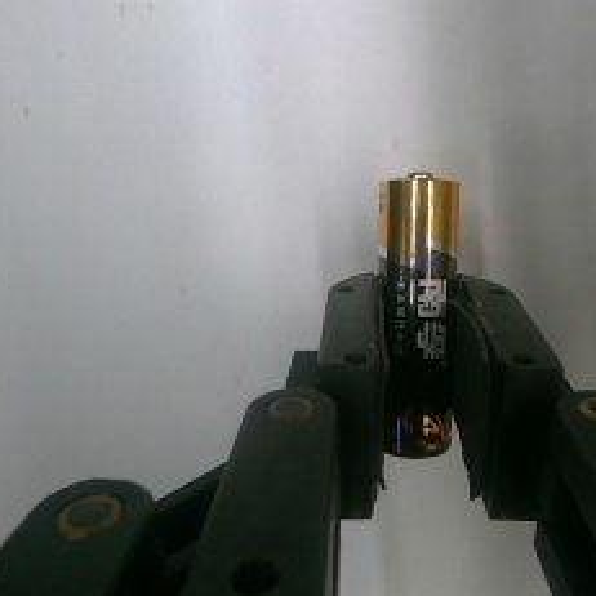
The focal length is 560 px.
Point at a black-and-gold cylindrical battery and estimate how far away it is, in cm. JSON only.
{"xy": [419, 199], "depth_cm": 9.0}
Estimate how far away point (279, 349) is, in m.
0.131
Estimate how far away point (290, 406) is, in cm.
7.2
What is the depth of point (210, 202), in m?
0.126
